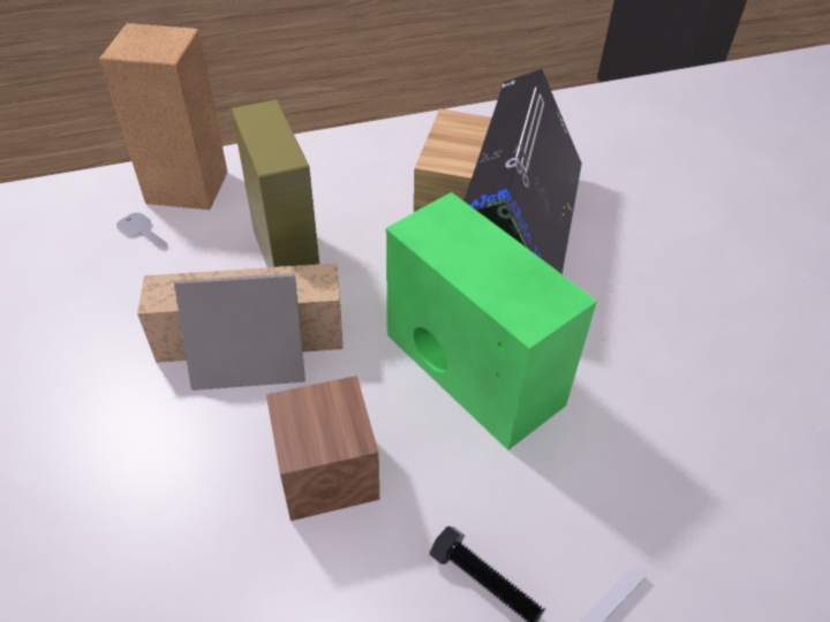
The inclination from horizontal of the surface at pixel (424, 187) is 90°.
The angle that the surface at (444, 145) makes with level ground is 0°.
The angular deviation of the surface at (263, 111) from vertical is 90°.
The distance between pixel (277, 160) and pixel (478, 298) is 6 inches.
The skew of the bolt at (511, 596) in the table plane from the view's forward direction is 51°.
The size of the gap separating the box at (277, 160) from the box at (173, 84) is 2 inches.
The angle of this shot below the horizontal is 48°.
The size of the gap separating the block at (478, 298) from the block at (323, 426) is 2 inches.
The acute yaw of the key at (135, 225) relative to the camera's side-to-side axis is 41°.
